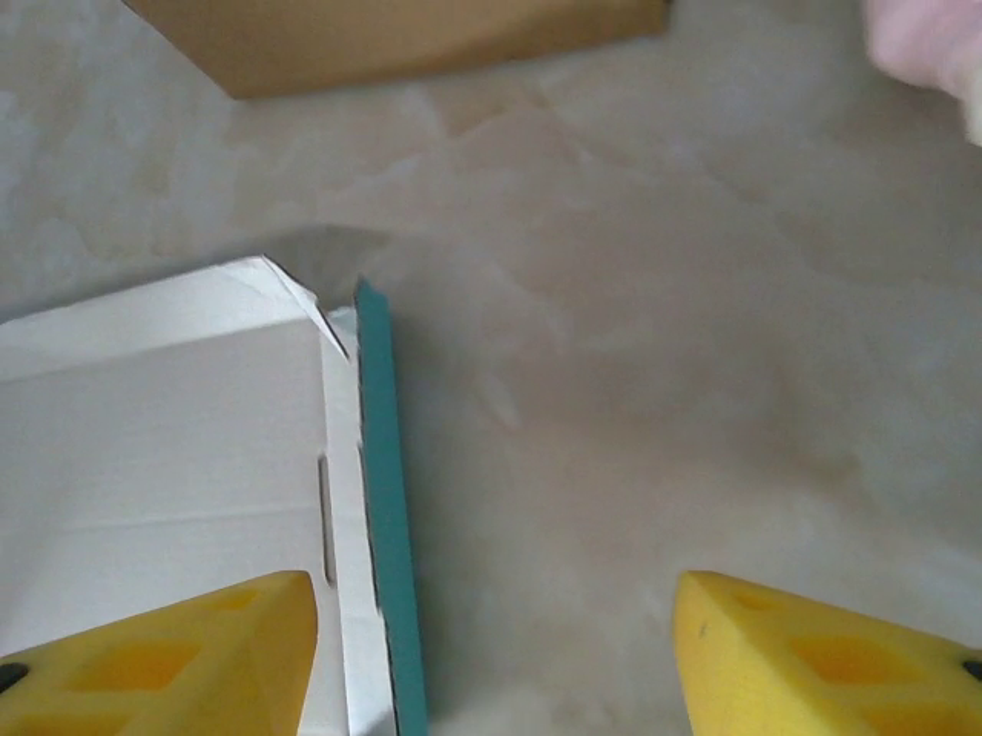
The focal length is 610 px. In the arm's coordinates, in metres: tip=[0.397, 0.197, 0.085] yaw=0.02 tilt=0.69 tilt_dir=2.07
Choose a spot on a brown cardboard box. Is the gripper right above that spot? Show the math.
Brown cardboard box: pixel (261, 46)
Where the gripper would land: (589, 545)
Error right in the picture ≈ -0.091 m
Error up in the picture ≈ 0.149 m
Picture right, in the arm's axes = (cos(yaw), sin(yaw)) = (cos(0.02), sin(0.02)) = (1.000, 0.020)
Picture up, in the arm's axes = (-sin(yaw), cos(yaw)) = (-0.020, 1.000)
Move = error right × picture right + error up × picture up = -0.091 × (1.000, 0.020) + 0.149 × (-0.020, 1.000) = (-0.094, 0.147) m
New position = tip + move = (0.397, 0.197) + (-0.094, 0.147) = (0.303, 0.344) m
Distance to move = √((-0.094)² + 0.147²) = 0.174 m
Lined up (within 0.02 m)? 0.174 ≥ 0.02, so no
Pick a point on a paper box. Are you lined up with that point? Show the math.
Paper box: pixel (200, 430)
Where the gripper would land: (589, 545)
Error right in the picture ≈ -0.134 m
Error up in the picture ≈ 0.033 m
Picture right, in the arm's axes = (cos(yaw), sin(yaw)) = (cos(0.02), sin(0.02)) = (1.000, 0.020)
Picture up, in the arm's axes = (-sin(yaw), cos(yaw)) = (-0.020, 1.000)
Move = error right × picture right + error up × picture up = -0.134 × (1.000, 0.020) + 0.033 × (-0.020, 1.000) = (-0.135, 0.030) m
New position = tip + move = (0.397, 0.197) + (-0.135, 0.030) = (0.262, 0.227) m
Distance to move = √((-0.135)² + 0.030²) = 0.138 m
Lined up (within 0.02 m)? 0.138 ≥ 0.02, so no
